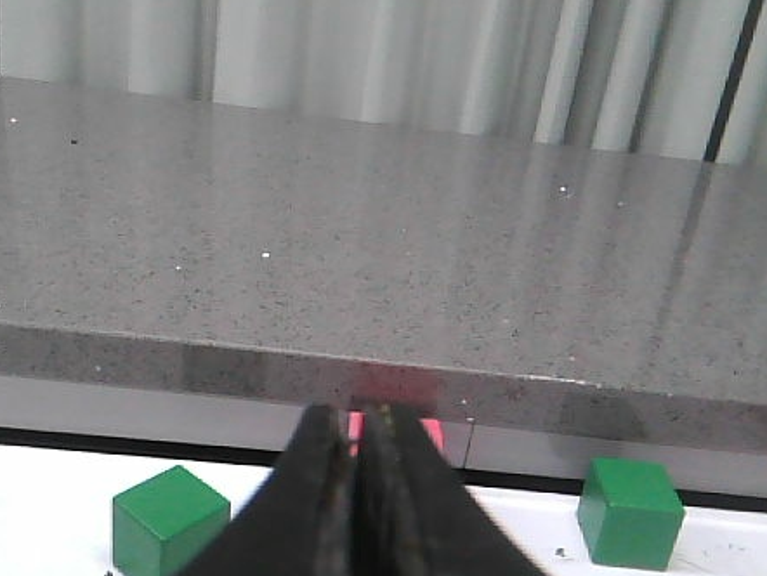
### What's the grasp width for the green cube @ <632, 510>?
0.067 metres

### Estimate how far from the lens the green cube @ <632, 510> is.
0.525 metres

